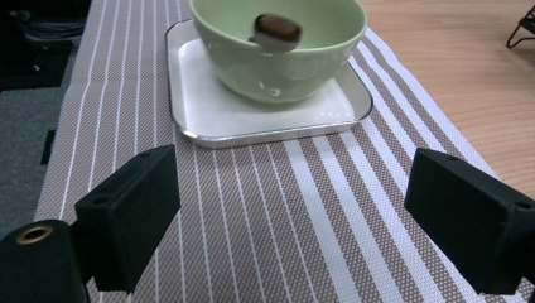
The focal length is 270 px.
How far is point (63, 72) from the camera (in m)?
1.071
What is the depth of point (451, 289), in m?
0.149
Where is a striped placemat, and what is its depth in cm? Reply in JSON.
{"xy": [294, 230], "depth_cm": 16.1}
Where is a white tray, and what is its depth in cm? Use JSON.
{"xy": [223, 120], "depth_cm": 20.5}
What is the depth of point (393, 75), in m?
0.267
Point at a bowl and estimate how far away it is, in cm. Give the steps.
Pixel: (275, 77)
Edges: (207, 51), (351, 51)
Apparent size = 351 - 207 = 144 px
True size: about 9.2 cm
Distance from the camera = focal length * true size / apparent size = 270 * 9.2 / 144 = 17.2 cm
